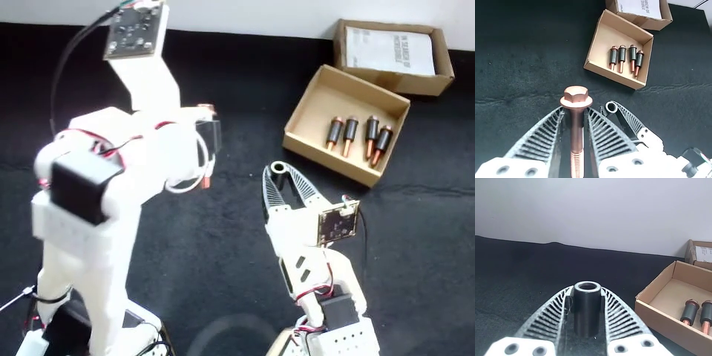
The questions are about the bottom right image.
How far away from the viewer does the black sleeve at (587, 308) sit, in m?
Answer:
approximately 0.120 metres
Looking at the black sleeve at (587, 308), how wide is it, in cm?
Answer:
approximately 1.9 centimetres
